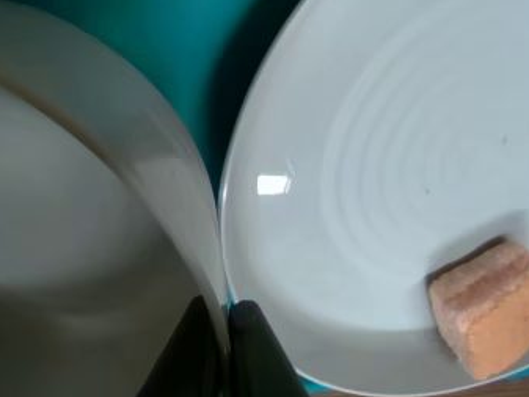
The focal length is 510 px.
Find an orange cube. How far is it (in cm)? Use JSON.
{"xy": [490, 305], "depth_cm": 17.0}
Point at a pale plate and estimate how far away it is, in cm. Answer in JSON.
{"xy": [474, 124], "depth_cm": 16.3}
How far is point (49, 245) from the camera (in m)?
0.14
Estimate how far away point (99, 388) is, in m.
0.14
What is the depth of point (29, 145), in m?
0.13
